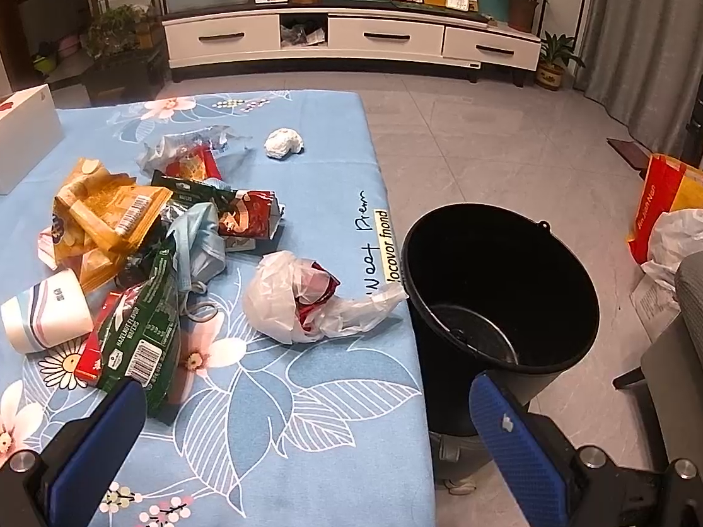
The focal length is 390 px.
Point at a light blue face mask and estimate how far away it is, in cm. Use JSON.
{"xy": [195, 231], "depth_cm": 32.7}
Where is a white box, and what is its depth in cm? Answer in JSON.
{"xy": [2, 145], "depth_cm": 45.7}
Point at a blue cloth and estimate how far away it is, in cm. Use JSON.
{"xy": [297, 452], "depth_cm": 25.4}
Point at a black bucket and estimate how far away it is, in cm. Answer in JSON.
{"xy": [504, 299], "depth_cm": 46.4}
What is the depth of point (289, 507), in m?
0.227
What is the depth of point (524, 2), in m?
1.597
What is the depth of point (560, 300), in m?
0.387
